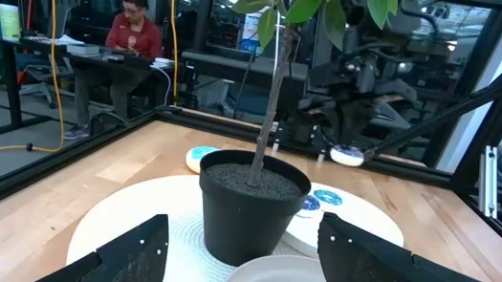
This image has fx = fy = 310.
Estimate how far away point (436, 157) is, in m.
2.955
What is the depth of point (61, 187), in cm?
43.4
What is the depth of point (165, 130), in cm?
73.2
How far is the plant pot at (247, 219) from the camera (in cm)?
32.0
